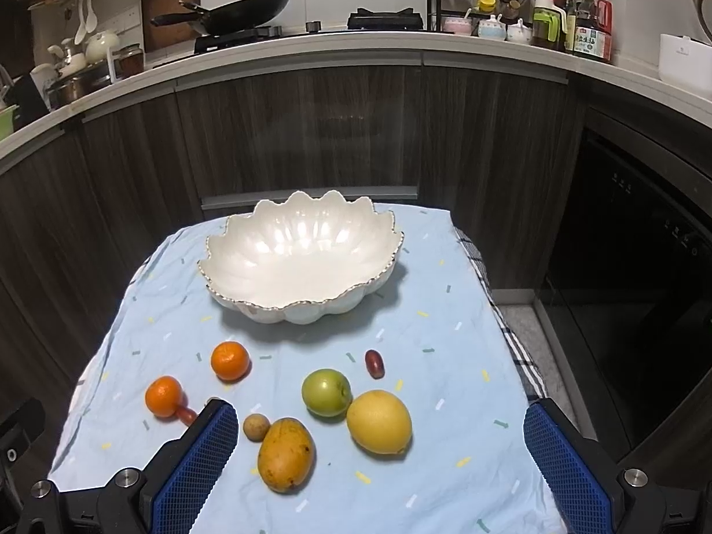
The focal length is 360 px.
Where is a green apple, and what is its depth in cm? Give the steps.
Pixel: (325, 392)
Edges: (327, 368), (327, 419)
Span in the image = 419 - 368 = 51 px
Physical span ≈ 4.8 cm
Distance from the camera = focal length · physical span / span in the image = 360 · 4.8 / 51 = 33.9 cm
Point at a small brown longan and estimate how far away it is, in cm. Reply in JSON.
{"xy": [256, 427], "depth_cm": 30.9}
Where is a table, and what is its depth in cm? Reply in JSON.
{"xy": [491, 489], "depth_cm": 27.2}
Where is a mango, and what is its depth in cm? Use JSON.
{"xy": [285, 453], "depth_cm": 27.7}
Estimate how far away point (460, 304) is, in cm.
45.3
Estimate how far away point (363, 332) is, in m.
0.43
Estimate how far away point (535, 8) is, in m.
0.69
